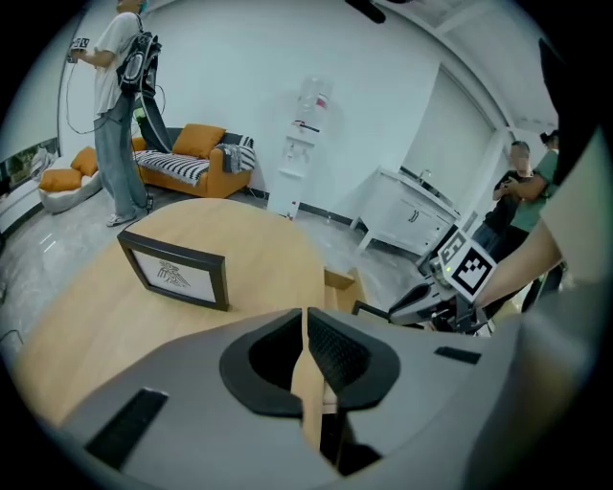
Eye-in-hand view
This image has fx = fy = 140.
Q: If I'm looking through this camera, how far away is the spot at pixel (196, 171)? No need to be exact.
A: Approximately 872 mm.
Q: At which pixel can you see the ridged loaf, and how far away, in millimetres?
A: Not in the image.
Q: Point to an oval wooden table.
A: (258, 243)
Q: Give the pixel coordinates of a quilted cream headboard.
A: No quilted cream headboard visible.
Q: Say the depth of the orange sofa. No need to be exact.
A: Approximately 1067 mm.
